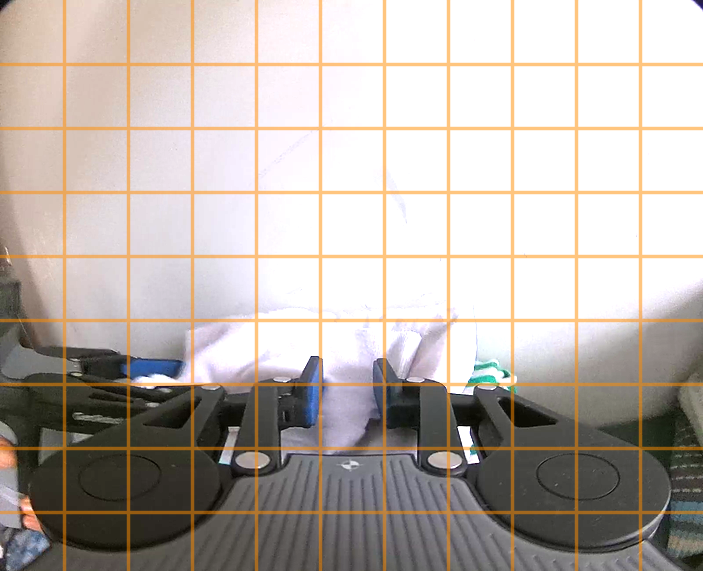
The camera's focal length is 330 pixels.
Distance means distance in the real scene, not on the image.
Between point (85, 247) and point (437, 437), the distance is 59.6 cm.
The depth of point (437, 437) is 6.4 cm.
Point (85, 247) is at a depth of 40.9 cm.
